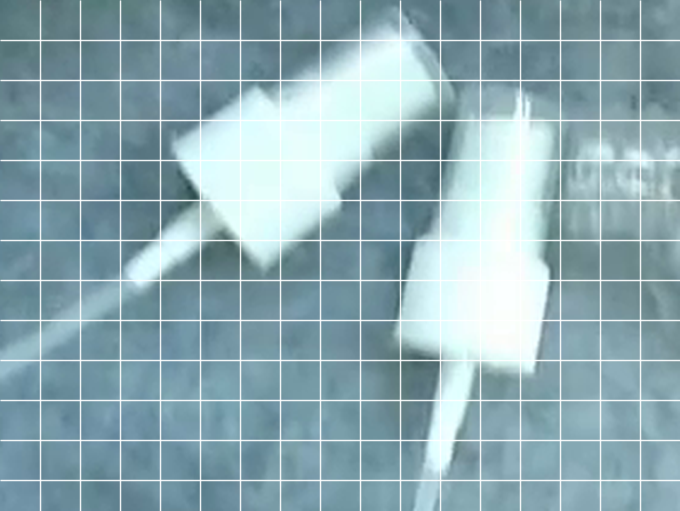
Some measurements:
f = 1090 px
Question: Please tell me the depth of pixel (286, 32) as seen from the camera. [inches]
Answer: 7.5in

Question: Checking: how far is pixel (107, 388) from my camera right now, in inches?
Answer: 7.5in

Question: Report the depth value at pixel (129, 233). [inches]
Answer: 7.6in

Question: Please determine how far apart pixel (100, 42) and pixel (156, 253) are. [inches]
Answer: 1.4in

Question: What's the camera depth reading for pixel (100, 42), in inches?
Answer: 7.7in

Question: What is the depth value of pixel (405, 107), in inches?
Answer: 7.2in

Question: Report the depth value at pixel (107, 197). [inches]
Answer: 7.6in

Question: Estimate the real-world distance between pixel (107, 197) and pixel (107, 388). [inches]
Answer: 1.3in

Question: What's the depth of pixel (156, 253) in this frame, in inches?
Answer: 7.5in

